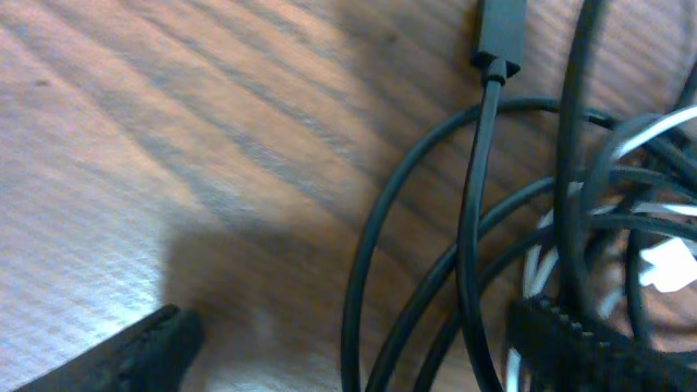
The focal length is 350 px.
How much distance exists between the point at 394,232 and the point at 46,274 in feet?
0.317

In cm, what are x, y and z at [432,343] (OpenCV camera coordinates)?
(2.5, 4.5, 10.7)

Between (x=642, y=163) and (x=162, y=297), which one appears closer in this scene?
(x=162, y=297)

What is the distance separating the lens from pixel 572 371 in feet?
0.255

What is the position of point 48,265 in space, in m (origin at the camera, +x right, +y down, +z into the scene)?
(-0.082, 0.018, 0.094)

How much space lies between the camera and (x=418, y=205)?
0.358 ft

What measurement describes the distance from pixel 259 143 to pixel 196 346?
59mm

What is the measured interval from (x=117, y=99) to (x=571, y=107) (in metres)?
0.139

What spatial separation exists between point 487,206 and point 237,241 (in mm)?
77

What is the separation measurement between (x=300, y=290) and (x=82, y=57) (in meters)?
0.090

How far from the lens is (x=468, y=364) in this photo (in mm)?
108

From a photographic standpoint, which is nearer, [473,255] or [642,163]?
[473,255]

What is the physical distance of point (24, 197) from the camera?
0.094 m

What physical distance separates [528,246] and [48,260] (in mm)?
138

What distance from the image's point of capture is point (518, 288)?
11.2 cm

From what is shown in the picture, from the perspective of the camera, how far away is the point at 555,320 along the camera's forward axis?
0.084 m

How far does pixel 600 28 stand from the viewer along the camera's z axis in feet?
0.397

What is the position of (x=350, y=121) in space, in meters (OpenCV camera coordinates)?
(0.000, -0.023, 0.108)

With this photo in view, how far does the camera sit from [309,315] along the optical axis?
10.3 centimetres

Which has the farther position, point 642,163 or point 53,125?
point 642,163

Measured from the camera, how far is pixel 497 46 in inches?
4.28
